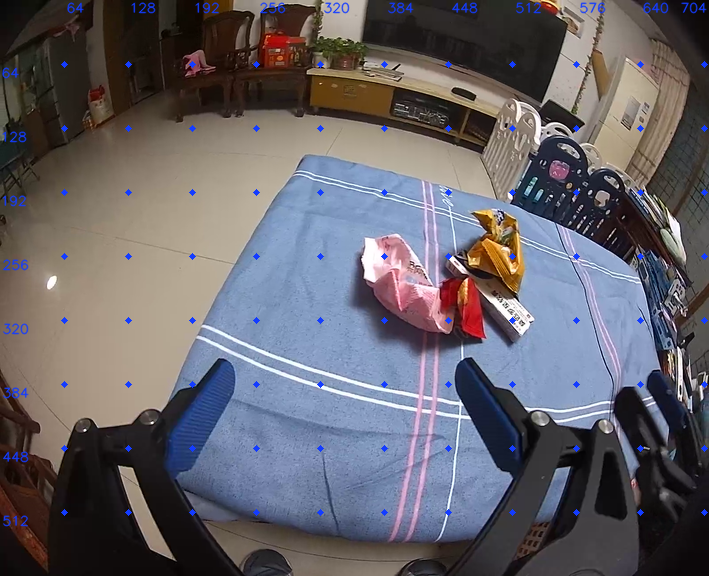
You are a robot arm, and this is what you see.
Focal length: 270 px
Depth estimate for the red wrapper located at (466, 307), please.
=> 256 mm.
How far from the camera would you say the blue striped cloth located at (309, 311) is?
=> 282 mm.
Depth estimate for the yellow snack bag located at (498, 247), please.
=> 275 mm.
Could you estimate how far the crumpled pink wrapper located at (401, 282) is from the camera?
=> 251 mm.
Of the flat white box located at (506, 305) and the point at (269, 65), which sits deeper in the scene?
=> The point at (269, 65).
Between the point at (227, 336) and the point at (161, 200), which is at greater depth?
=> The point at (161, 200).
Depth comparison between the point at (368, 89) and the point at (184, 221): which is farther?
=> The point at (368, 89).
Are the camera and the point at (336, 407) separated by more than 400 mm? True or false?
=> False.
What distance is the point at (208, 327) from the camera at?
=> 254 mm.
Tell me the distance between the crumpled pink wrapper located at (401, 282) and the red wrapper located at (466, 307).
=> 75 mm.
